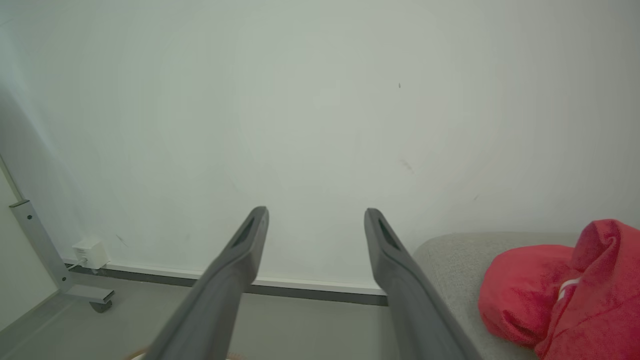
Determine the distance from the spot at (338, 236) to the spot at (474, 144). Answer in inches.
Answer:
~14.8 inches.
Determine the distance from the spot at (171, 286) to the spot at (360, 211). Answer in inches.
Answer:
~27.9 inches.
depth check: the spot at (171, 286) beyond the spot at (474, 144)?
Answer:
Yep.
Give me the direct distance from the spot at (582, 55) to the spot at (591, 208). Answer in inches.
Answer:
~12.4 inches.
